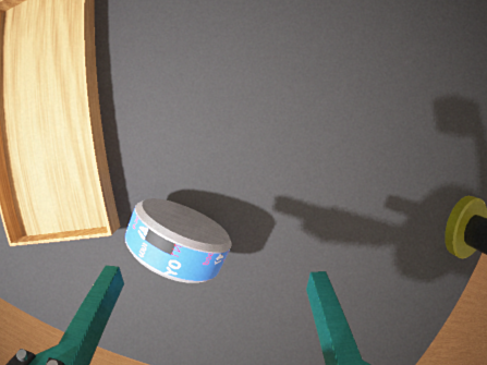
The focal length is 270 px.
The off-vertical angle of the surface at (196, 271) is 61°.
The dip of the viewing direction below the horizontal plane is 79°.
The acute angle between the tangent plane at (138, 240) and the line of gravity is 50°.
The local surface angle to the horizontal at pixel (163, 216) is 90°.
